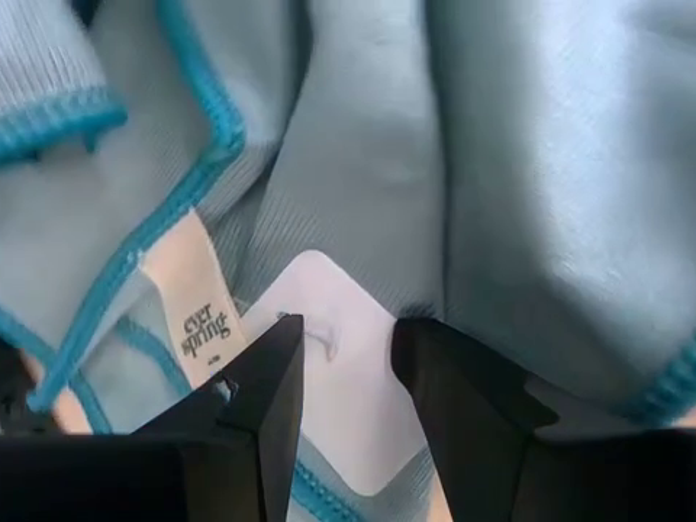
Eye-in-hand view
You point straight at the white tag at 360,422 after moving 0.2 centimeters to the left and 1.9 centimeters down.
